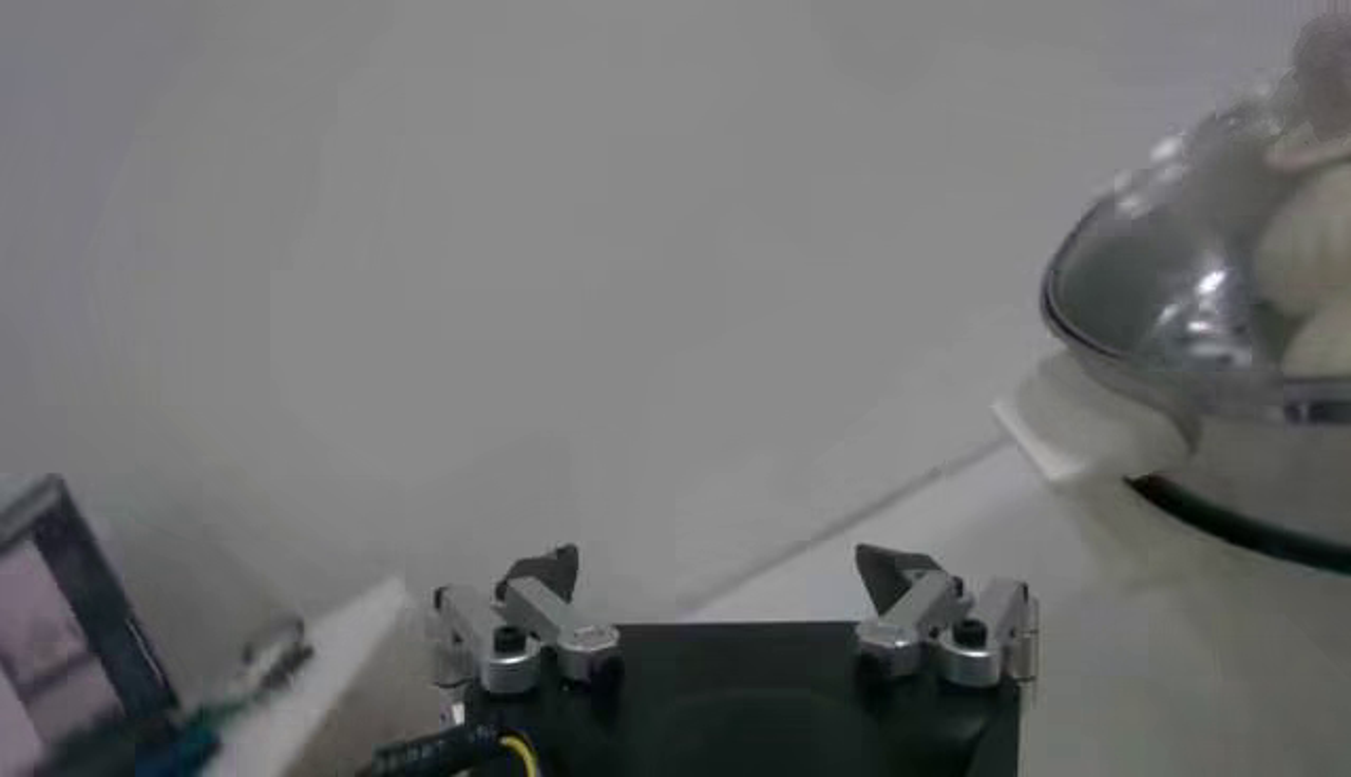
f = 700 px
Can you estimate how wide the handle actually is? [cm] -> 4.2 cm
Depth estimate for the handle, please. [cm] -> 25.3 cm
